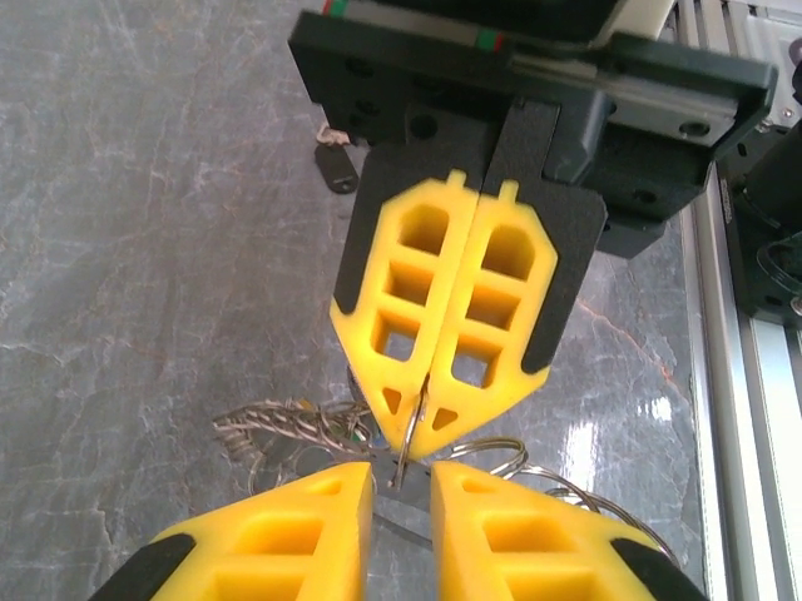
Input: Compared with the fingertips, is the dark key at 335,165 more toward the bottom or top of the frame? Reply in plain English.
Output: The dark key at 335,165 is closer to the top edge than the fingertips.
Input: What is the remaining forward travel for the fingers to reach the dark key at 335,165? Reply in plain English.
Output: Roughly 28.4 cm.
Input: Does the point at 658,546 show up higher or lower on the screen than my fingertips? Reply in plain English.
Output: In the photo, the point at 658,546 appears lower than the fingertips.
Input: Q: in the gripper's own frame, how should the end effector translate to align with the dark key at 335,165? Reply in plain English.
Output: Move the gripper 4.8 cm left and 0.7 cm up.
